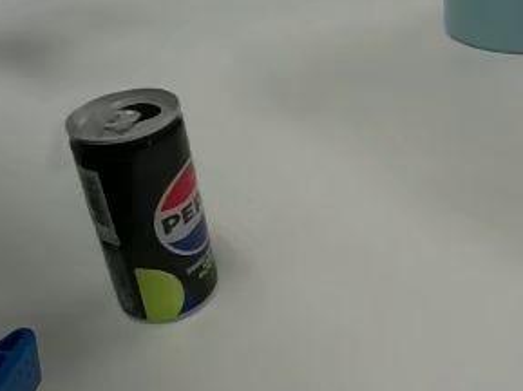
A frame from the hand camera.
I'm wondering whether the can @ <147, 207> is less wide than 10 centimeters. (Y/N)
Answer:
Y
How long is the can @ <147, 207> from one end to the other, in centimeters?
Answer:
I'd put the can @ <147, 207> at 11.4 centimeters.
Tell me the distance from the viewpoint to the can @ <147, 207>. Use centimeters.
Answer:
Roughly 31.6 centimeters from the viewpoint.
